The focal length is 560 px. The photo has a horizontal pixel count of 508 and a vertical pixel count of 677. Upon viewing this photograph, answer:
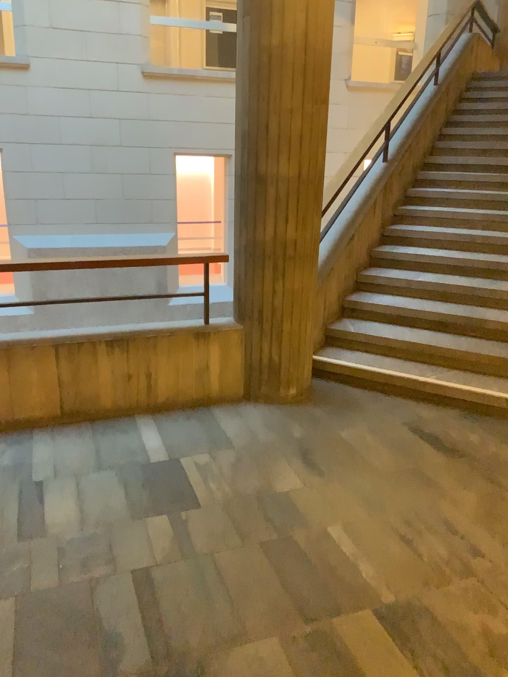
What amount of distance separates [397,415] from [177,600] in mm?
1938

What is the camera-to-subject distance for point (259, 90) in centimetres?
308

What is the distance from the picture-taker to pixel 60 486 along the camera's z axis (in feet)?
8.62

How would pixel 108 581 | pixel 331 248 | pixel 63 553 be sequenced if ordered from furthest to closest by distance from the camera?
pixel 331 248, pixel 63 553, pixel 108 581

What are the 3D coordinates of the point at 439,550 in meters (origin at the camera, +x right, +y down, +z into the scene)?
(0.75, 0.89, 2.28)

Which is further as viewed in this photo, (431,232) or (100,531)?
(431,232)

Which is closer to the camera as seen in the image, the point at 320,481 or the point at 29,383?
the point at 320,481

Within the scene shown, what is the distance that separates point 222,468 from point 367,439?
34.1 inches

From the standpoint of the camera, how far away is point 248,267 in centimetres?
337

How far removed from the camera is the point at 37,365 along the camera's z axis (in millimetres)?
3170

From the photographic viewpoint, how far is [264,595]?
2.01 metres

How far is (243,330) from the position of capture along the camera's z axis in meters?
3.51

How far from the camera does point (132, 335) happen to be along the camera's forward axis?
3.33 metres

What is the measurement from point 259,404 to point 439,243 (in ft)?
7.58

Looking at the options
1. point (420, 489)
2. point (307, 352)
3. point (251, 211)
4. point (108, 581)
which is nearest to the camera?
point (108, 581)

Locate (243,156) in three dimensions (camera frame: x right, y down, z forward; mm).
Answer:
(-54, -990, 3184)

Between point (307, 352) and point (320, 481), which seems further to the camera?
point (307, 352)

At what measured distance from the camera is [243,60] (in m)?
3.03

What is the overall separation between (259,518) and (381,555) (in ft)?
1.74

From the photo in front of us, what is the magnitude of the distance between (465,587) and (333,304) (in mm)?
2607

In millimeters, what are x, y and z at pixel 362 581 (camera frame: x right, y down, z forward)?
(407, 933, 2094)

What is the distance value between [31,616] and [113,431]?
53.4 inches

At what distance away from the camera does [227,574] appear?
2.11 m
